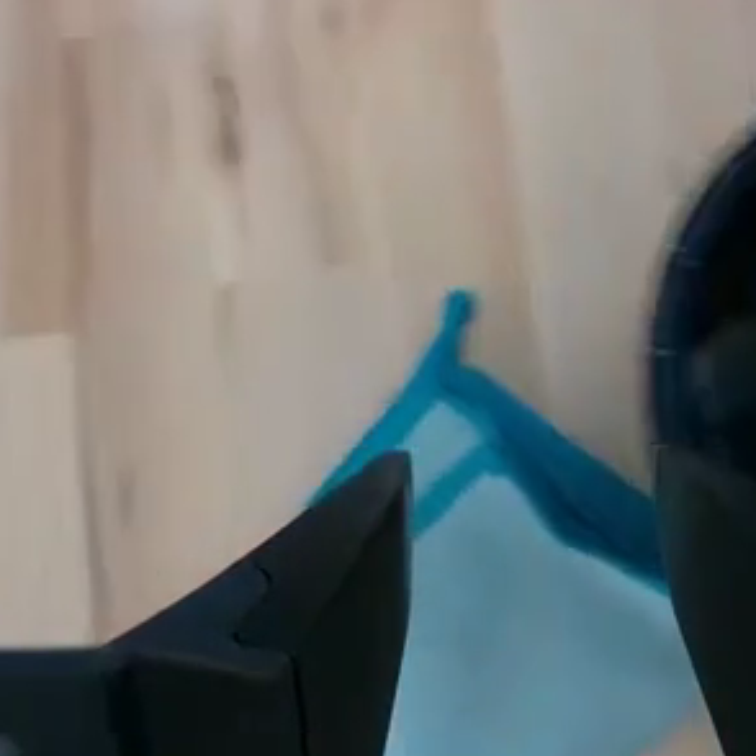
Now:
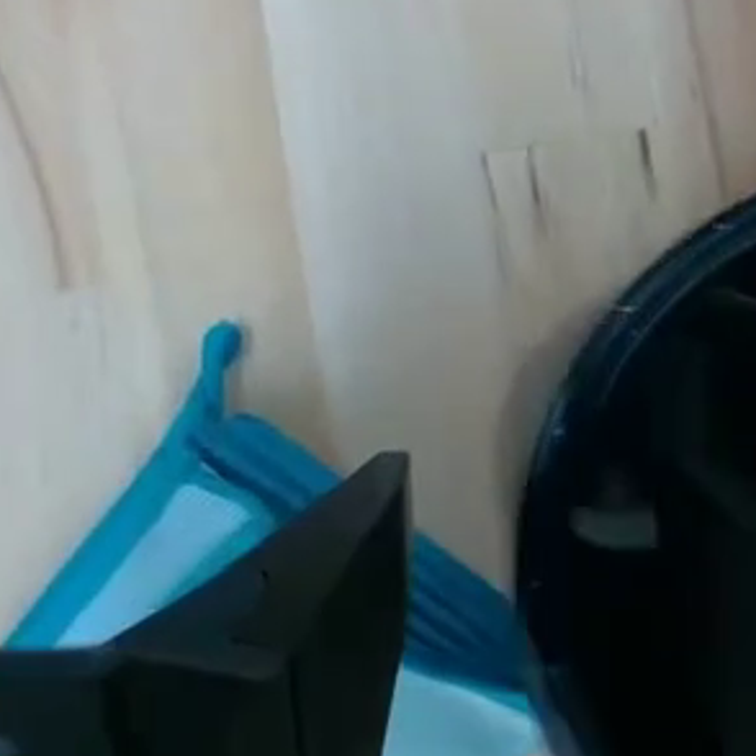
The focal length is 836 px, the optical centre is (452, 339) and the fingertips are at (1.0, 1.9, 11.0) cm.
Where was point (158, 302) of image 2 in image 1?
[404, 275]
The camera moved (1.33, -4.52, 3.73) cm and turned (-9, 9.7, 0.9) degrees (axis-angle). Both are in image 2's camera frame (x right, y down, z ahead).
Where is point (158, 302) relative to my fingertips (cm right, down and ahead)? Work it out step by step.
Same point in image 1: (404, 275)
Lens distortion: small
Corrected for the turn = (404, 275) rotated by (9, -9.7, -0.9) degrees = (254, 138)
Shift in y = 138 - 302 = -164 px
Pixels from centre = 138 - 339 = -201 px
Depth = (focal length * move down - pixels from centre * move ahead) / shift = (836 * (-4.52) - (-201) * 3.73) / (-164) = (-3778.72 - (-749.73)) / (-164) = -3028.99 / (-164) = 18.5 cm
Right of the camera = (x - centre x) * depth / focal length = (158 - 452) * 18.5 / 836 = -6.5 cm
Down from the camera = (y - centre y) * depth / focal length = (302 - 339) * 18.5 / 836 = -0.8 cm
From the fingertips = (right, down, depth) - fingertips = (-6.5, -0.8, 18.5) - (1.0, 1.9, 11.0) = (-7.5, -2.7, 7.5) cm
Between the fingers? no
